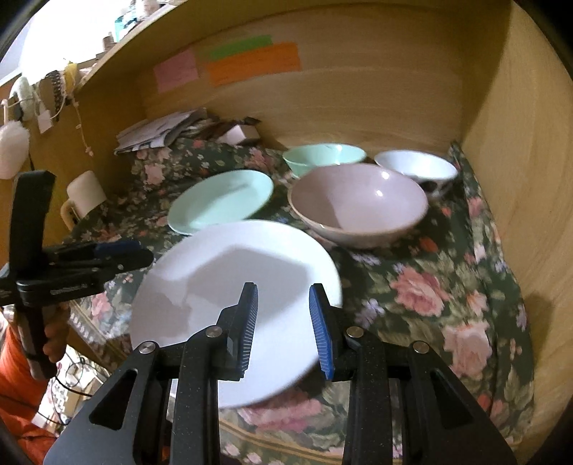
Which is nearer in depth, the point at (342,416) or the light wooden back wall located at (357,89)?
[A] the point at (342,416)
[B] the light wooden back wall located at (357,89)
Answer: A
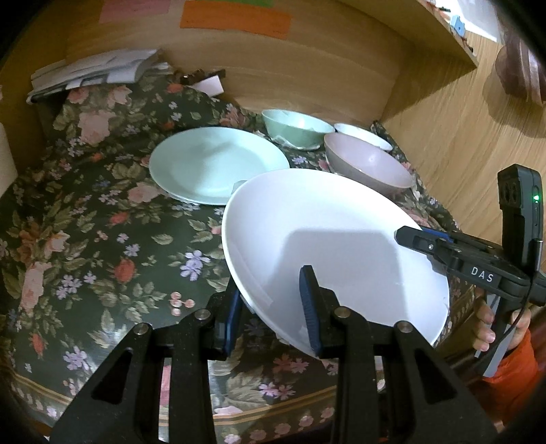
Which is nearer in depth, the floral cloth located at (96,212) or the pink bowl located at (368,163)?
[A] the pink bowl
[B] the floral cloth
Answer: B
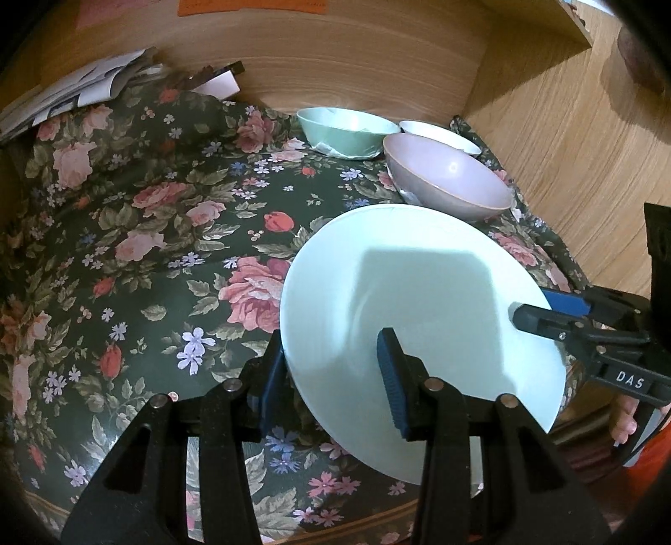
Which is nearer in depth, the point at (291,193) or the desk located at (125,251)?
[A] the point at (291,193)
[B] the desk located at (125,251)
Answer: B
